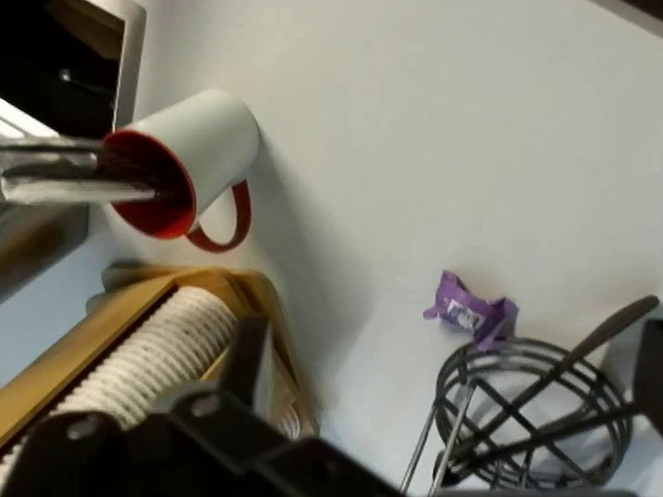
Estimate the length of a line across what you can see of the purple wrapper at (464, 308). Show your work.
Actual span ≈ 7.2 cm
Edges: (435, 294), (511, 332)
Span in pixels = √((511 − 435)² + (332 − 294)²) = 85 px
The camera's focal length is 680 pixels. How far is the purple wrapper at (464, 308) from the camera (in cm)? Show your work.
Distance from the camera = focal length × actual span / span in pixels = 680 × 7.2 / 85 = 57.6 cm
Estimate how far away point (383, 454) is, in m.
0.73
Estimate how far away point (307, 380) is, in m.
0.71
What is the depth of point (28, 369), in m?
0.61
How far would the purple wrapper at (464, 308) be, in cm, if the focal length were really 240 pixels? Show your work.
Distance from the camera = focal length × actual span / span in pixels = 240 × 7.2 / 85 = 20.3 cm
